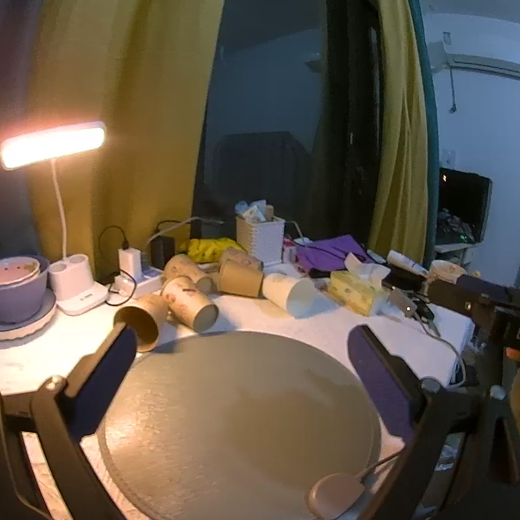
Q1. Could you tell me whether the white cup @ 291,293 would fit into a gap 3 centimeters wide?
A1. no

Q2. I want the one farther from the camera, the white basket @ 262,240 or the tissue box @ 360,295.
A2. white basket

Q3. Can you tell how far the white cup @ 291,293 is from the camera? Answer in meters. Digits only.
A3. 0.450

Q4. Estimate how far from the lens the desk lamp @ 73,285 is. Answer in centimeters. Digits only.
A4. 44.0

